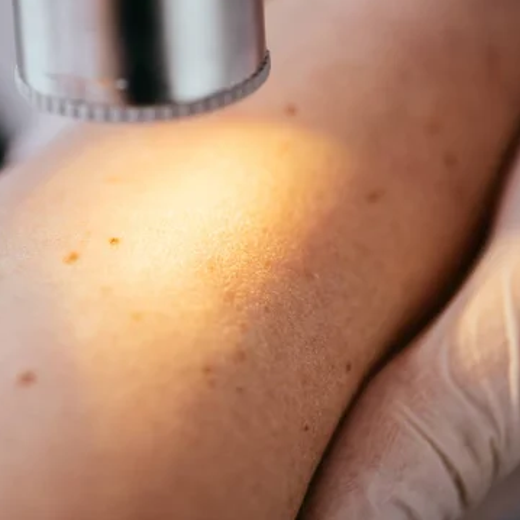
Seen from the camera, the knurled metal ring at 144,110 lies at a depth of 20.6 cm.
